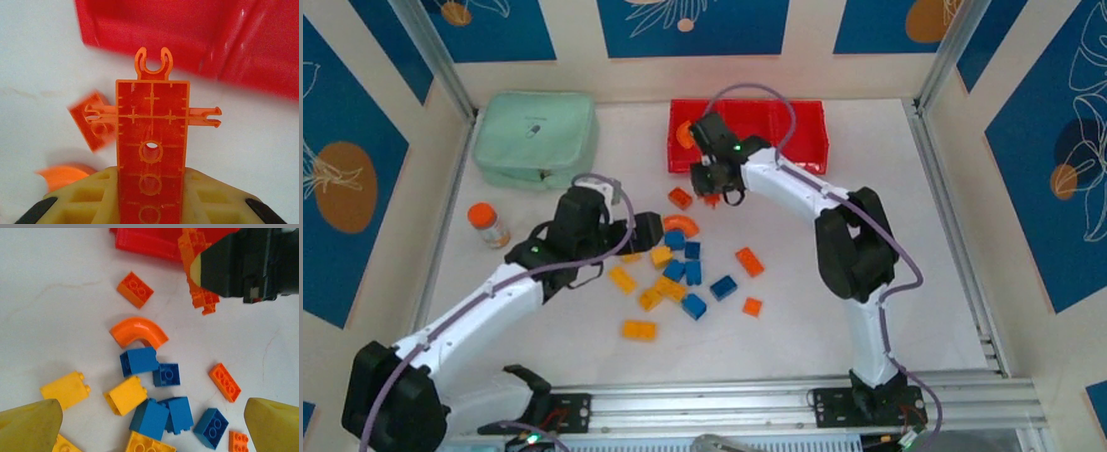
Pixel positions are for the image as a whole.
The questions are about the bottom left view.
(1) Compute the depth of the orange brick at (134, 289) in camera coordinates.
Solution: 27.5 centimeters
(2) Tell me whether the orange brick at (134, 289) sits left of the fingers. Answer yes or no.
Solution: yes
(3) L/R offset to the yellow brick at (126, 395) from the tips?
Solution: 2.9 centimeters to the left
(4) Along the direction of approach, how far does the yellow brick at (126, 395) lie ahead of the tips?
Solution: 9.5 centimeters
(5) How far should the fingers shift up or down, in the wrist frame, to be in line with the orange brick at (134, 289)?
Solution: 2.1 centimeters up
